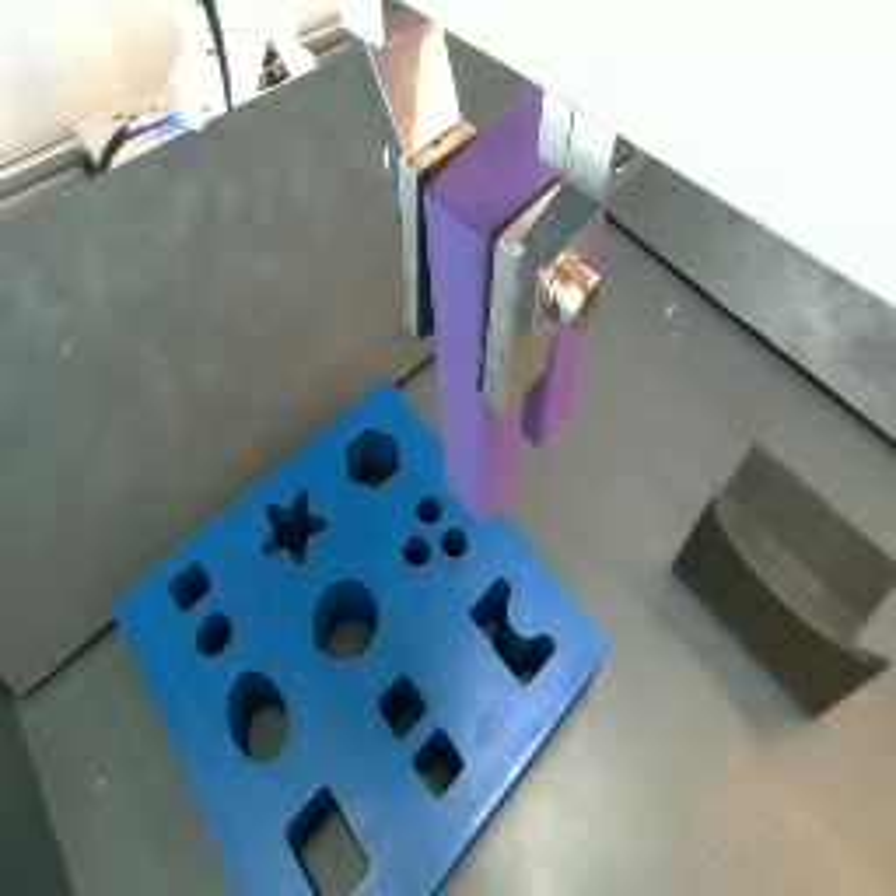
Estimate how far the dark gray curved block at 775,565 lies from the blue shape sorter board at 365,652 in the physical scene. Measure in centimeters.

roughly 32.0 cm

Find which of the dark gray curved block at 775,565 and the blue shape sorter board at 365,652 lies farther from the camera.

the dark gray curved block

